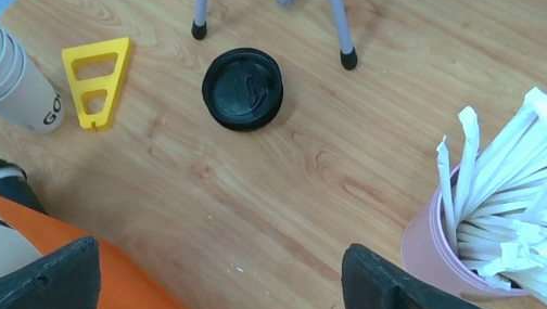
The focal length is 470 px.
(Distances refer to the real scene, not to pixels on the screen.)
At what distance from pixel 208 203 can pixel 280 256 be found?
10.4 centimetres

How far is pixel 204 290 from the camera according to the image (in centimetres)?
49.9

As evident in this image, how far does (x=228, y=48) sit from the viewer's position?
61.1 cm

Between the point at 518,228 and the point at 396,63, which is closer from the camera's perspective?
the point at 518,228

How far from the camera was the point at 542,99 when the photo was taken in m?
0.325

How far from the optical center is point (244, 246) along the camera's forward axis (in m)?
0.513

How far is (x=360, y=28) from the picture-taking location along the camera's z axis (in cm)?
60.1

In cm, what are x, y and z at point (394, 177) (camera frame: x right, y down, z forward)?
(13.3, 2.6, 52.6)

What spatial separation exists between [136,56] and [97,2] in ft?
0.384

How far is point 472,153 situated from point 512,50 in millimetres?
288

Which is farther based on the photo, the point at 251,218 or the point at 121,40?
the point at 121,40

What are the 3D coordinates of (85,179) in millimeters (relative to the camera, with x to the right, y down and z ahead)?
(-235, 31, 562)

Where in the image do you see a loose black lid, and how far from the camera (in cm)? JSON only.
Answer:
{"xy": [244, 88], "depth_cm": 54.9}

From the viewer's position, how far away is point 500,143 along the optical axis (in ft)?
1.148

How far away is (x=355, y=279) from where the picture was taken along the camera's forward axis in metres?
0.129

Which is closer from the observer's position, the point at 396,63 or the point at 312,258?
the point at 312,258

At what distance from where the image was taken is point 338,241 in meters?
0.506

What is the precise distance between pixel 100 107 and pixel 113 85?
0.112ft
